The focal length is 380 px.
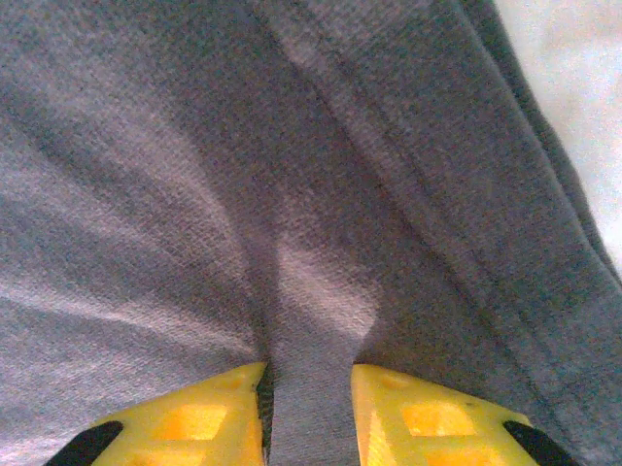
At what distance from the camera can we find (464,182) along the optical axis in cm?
6.6

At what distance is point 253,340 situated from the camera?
0.299ft

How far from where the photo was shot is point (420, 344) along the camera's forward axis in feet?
0.275

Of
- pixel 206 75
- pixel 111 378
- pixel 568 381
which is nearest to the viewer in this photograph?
pixel 206 75

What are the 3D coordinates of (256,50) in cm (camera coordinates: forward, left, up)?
(6.0, 0.9, 3.0)

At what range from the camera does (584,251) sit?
6.9 centimetres

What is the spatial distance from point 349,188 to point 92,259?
0.192 ft

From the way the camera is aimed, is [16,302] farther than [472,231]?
Yes

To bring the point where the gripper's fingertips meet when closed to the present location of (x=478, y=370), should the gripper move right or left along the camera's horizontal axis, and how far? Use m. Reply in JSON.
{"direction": "right", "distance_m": 0.037}

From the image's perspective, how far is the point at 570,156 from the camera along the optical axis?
6.2 cm

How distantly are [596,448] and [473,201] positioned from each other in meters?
0.075

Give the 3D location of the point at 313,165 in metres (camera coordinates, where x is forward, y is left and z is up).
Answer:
(0.068, 0.000, 0.013)

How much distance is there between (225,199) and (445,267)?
45 millimetres

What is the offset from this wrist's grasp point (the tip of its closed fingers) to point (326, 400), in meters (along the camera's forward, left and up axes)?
(0.005, -0.003, -0.007)

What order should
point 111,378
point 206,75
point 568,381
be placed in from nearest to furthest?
point 206,75
point 568,381
point 111,378

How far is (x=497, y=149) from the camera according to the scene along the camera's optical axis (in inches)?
2.48

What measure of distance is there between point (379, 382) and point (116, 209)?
6.5 cm

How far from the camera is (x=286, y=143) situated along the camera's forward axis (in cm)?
6.7

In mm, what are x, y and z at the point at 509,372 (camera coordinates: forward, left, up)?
(84, -44, -30)

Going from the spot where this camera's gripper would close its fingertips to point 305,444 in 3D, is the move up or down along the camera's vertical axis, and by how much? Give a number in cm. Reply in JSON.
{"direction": "down", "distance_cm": 2.4}

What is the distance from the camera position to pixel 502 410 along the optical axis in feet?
0.218

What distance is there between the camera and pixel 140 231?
8.0cm

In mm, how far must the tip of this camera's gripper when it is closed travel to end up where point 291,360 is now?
8

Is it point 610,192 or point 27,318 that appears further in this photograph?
point 27,318

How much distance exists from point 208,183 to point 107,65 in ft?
0.085

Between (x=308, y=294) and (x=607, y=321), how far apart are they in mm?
60

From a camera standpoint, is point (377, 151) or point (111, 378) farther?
point (111, 378)
